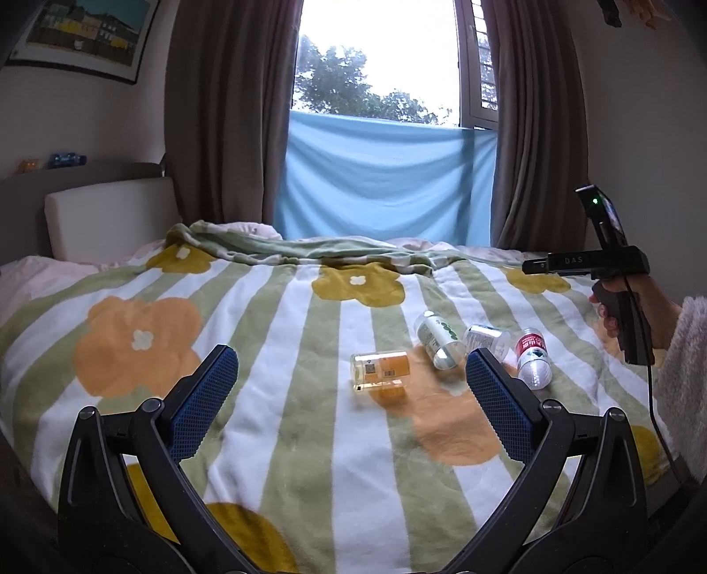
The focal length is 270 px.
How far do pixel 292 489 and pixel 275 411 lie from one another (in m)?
0.12

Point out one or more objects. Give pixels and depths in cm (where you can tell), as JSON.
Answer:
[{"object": "flowered blanket", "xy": [273, 335], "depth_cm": 48.7}, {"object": "padded headboard", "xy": [106, 220]}, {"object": "red label", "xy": [534, 353]}, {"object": "fluffy sleeve", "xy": [682, 366]}, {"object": "green label", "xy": [435, 339], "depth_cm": 43.9}, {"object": "blue cloth", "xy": [380, 176], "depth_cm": 121.6}]

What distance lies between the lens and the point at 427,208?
128.1cm

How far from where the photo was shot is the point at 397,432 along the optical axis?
0.963 feet

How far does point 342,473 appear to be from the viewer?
245 millimetres

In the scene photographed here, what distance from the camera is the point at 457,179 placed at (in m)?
1.24

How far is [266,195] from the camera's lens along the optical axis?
3.798 ft

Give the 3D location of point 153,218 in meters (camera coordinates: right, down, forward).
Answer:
(-0.847, -0.237, 0.922)

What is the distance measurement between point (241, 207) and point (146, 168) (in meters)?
0.51

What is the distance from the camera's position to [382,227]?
1.29 m

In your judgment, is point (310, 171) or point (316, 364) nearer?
point (316, 364)

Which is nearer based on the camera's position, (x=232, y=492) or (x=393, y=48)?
(x=232, y=492)

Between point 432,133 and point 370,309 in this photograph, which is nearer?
point 370,309

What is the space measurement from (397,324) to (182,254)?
69.1 centimetres

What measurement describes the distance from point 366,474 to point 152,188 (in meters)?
1.25

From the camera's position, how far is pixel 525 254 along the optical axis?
1050 mm

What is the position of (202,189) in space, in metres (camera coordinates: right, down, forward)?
(-0.718, -0.406, 1.122)

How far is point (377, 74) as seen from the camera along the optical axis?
1047mm
